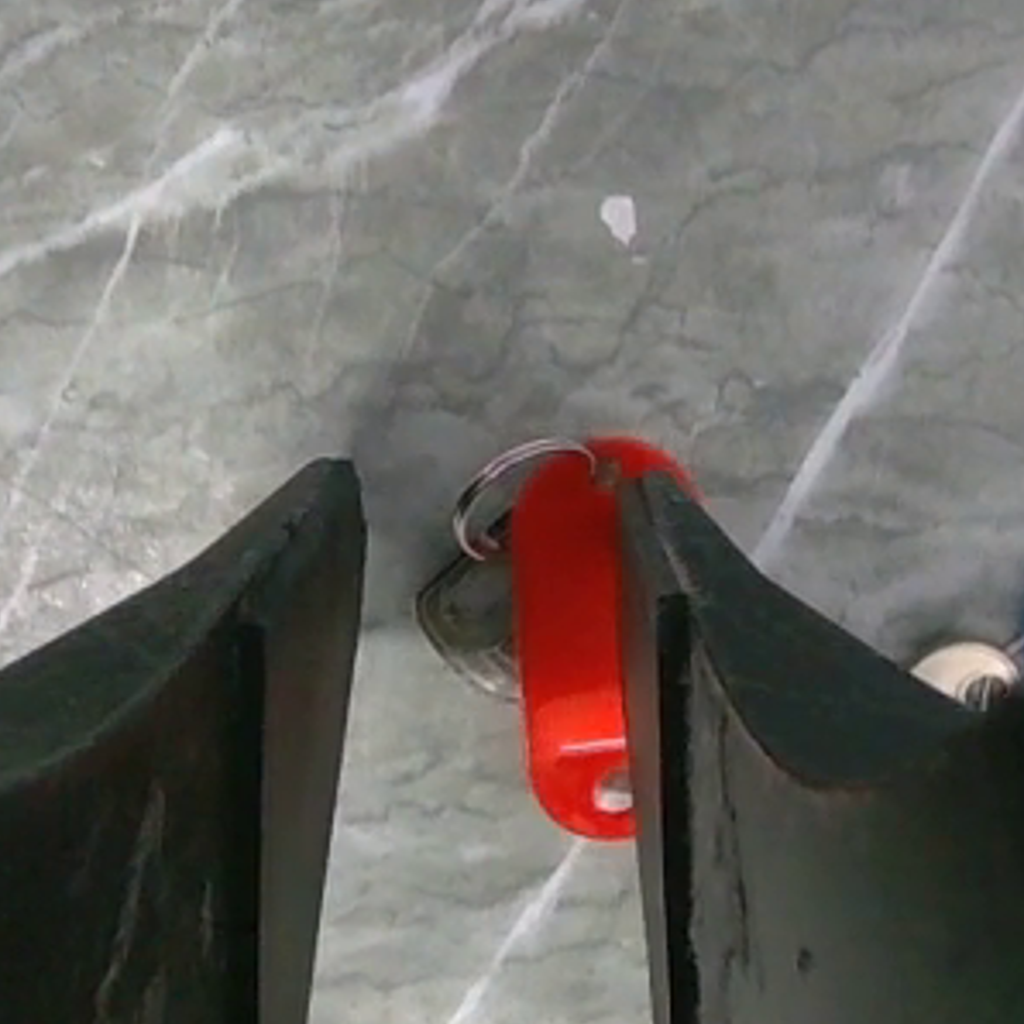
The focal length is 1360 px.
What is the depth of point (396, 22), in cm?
14.2
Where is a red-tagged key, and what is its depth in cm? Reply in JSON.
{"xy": [568, 503], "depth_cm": 14.9}
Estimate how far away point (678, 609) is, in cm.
10.0
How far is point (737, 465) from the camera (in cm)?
15.5
